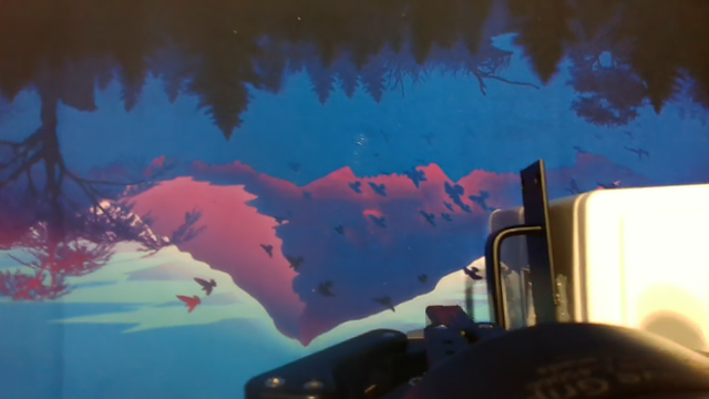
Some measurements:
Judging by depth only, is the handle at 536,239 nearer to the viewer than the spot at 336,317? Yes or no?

Yes.

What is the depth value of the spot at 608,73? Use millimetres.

I'd estimate 440 millimetres.

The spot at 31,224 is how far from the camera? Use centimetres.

The depth is 43.8 centimetres.

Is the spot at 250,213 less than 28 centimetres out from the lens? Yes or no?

No.

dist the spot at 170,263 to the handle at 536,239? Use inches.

12.2 inches or so.

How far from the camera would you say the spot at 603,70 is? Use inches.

I'd estimate 17.3 inches.

